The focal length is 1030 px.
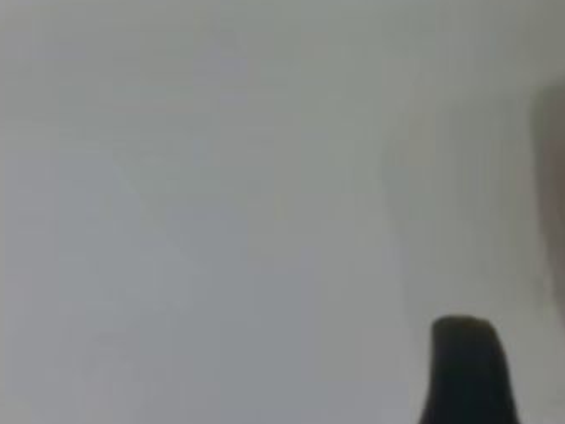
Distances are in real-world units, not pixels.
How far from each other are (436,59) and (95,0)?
0.766 feet

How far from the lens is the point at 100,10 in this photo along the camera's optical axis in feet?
2.281

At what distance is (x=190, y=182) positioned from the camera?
655mm

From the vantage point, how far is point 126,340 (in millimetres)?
624

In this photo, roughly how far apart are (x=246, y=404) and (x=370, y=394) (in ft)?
0.239

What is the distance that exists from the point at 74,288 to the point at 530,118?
307 millimetres

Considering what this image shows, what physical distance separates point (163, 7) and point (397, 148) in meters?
0.186

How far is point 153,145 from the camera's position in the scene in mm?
664

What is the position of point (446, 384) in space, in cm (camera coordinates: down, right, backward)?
(1.8, 1.7, -10.8)

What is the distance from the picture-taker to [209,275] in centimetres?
63.5

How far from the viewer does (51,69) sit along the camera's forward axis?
0.682m

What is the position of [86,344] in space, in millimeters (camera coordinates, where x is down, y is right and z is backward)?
(78, -115, -624)

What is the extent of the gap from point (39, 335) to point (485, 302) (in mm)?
267

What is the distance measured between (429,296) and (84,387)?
0.210 m

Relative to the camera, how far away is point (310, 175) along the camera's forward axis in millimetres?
654

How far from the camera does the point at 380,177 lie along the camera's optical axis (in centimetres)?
65.2

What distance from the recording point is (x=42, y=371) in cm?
62.0

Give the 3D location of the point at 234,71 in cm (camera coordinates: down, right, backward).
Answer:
(-9.3, -3.2, -67.9)
